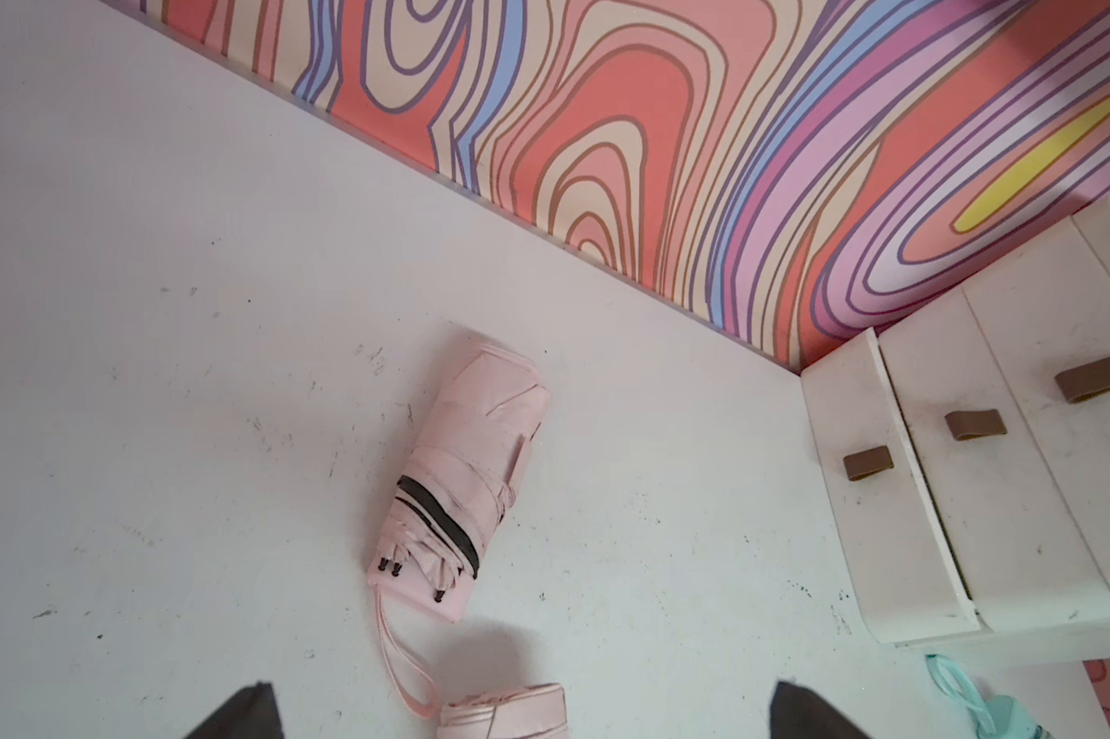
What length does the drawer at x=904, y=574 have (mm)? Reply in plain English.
close to 258 millimeters
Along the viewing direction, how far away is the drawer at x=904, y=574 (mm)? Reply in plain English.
Close to 426 millimeters.
